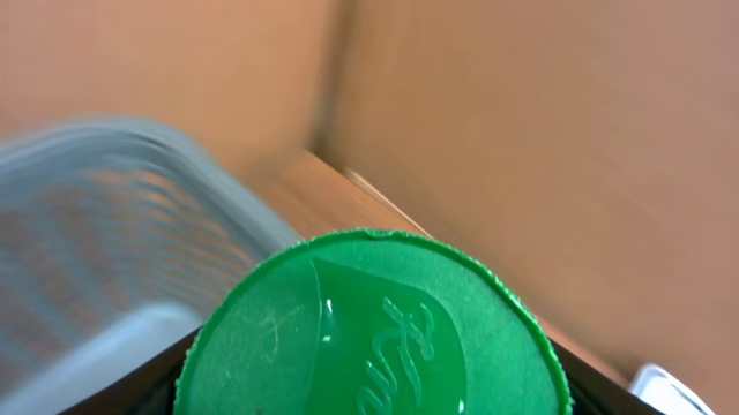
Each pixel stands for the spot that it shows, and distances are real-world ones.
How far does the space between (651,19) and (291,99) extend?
1.627 feet

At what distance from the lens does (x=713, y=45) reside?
348 millimetres

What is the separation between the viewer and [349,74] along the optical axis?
0.633 meters

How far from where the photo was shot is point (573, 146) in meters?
0.471

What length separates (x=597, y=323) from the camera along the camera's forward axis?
59.2 centimetres

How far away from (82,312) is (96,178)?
0.585ft

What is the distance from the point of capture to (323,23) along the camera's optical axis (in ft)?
1.907

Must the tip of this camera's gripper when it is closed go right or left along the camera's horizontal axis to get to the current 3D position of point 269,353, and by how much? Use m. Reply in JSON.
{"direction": "left", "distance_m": 0.018}

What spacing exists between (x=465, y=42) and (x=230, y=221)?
0.381m

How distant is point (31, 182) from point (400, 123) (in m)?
0.474

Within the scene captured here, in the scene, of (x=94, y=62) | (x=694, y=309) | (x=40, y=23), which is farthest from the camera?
(x=694, y=309)

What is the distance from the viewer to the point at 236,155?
24.46 inches

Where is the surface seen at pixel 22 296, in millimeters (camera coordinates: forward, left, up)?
(334, 313, -79)

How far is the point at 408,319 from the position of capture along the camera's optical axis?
69 mm

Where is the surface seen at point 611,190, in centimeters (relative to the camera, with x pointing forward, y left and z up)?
(47.1, -30.4, 2.3)

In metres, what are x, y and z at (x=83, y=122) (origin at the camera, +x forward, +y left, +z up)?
(0.290, 0.224, 0.067)

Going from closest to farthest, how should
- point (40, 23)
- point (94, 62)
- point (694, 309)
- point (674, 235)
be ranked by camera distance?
point (40, 23)
point (94, 62)
point (674, 235)
point (694, 309)

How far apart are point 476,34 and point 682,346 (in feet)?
1.714

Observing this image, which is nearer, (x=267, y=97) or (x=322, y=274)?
(x=322, y=274)

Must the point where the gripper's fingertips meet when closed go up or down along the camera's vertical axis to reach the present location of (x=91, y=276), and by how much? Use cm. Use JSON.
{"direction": "down", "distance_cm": 3.5}

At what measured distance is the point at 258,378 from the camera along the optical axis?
0.067m

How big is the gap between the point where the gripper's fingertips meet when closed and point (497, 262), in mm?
602

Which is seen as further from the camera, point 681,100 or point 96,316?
point 96,316

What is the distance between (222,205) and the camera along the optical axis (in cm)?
27.3

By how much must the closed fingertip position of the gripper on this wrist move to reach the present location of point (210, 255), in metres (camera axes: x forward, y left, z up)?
(0.228, 0.137, -0.007)

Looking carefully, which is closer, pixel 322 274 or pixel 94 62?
pixel 322 274

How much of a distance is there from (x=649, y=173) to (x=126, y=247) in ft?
1.924
